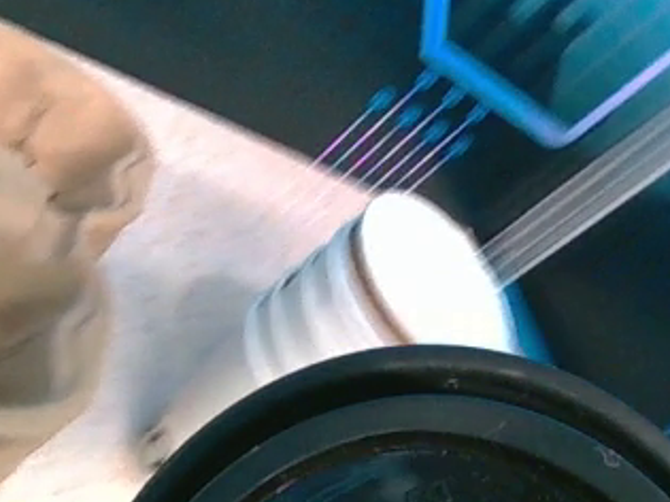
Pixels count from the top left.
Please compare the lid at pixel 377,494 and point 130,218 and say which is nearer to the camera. The lid at pixel 377,494.
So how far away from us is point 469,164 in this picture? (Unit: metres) ~0.794 m.
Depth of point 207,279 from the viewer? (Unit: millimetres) ~538 mm.
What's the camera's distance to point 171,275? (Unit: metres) ~0.515 m.
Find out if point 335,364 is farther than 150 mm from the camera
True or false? False.
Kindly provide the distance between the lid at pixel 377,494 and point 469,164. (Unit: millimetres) ~724 mm.
